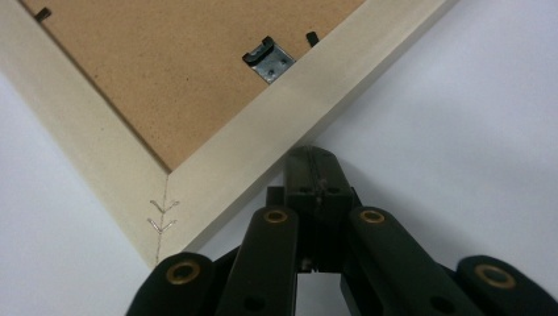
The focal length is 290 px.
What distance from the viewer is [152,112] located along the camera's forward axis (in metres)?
0.136

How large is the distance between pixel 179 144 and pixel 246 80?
42mm

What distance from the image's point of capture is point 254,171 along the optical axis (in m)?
0.109

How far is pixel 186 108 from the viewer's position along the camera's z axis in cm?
13.4

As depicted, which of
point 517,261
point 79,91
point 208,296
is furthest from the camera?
point 79,91

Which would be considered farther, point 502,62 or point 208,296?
point 502,62

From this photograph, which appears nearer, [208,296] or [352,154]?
[208,296]

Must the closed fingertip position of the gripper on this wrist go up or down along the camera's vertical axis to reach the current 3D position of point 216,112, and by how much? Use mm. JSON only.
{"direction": "up", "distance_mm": 27}

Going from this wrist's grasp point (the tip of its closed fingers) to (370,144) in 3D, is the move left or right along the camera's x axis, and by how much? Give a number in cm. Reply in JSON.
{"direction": "right", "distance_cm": 3.1}

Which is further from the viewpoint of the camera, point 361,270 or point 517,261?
point 517,261

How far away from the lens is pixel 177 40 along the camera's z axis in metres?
0.148

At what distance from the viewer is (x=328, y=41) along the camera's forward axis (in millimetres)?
124

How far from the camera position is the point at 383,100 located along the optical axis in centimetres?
12.1

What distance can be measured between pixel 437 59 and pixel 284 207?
10.8 cm

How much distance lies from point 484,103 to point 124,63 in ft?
0.570

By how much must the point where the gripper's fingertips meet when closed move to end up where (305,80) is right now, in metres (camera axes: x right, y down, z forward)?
(0.003, -0.039, 0.008)

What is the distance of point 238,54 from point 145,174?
71mm

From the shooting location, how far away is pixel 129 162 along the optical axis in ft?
0.400

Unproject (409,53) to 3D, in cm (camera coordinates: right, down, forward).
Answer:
(5.7, -4.5, 12.3)

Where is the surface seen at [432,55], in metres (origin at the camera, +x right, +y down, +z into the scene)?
(0.069, -0.046, 0.128)

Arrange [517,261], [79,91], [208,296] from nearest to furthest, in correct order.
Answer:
[208,296]
[517,261]
[79,91]

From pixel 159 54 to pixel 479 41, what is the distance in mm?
156

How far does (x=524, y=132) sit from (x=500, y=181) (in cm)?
2.5

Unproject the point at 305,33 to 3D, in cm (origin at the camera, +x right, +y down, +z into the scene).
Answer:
(1.3, -5.7, 13.2)

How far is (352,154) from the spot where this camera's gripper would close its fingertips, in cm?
2.3

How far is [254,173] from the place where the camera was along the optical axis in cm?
10.9

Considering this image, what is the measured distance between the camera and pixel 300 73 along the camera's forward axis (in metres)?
0.123
